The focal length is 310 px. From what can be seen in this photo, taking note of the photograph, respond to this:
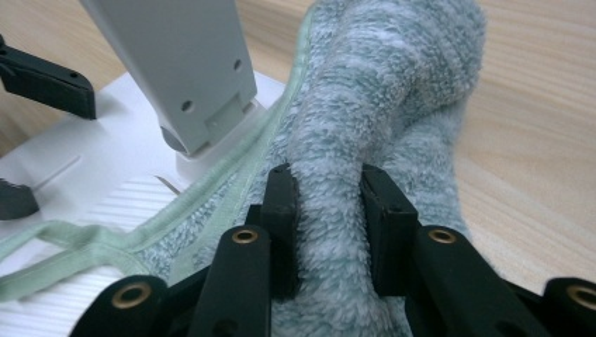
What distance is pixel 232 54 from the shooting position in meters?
0.104

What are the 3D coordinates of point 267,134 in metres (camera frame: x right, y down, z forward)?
(-0.012, -0.014, 0.123)

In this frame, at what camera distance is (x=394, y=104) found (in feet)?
0.323

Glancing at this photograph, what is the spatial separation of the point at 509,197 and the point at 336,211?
92 mm

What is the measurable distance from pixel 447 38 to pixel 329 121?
0.052m

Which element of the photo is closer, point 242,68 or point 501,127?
point 242,68

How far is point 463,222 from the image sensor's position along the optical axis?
10.7cm

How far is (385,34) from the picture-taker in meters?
0.098

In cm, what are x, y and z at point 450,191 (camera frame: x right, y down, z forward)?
(5.5, 0.8, 11.0)

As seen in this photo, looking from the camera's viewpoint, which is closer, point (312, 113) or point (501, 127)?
point (312, 113)

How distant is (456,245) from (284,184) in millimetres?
43

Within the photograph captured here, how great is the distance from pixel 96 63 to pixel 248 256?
222 mm

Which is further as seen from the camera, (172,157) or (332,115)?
(172,157)

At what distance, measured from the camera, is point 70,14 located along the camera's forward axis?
25.7cm

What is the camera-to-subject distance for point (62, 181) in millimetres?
140

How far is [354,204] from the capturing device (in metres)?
0.084

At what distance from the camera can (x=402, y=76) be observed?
0.097m

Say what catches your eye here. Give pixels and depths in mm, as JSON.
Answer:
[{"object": "fluffy mint-green towel", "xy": [392, 106], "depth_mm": 98}]
